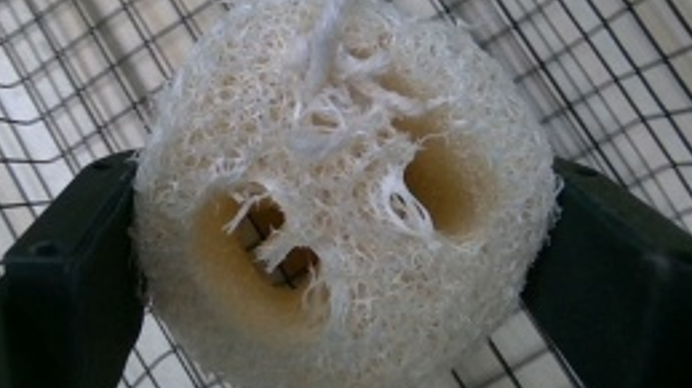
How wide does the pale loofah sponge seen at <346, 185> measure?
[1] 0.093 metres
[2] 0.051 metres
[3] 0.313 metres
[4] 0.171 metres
2
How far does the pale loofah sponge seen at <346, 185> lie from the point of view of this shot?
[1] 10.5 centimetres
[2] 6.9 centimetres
2
